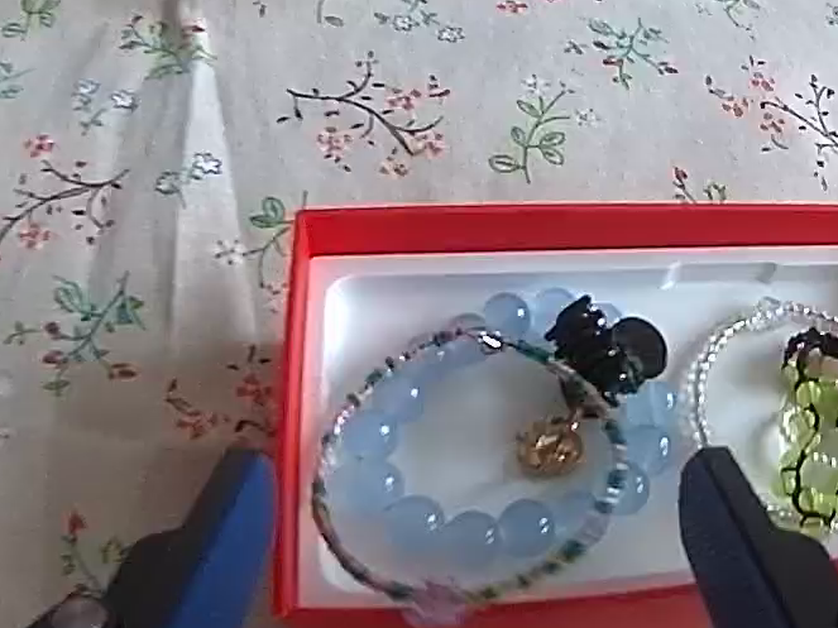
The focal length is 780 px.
With y measured downward from the top of the image, whose center has the higher y number, the black clip or the gold charm?
a) the gold charm
b) the black clip
Answer: a
Reading the photo as a north-up map, which of the black clip or the gold charm would you reach first when walking in from its northern edge?
a) the gold charm
b) the black clip
Answer: b
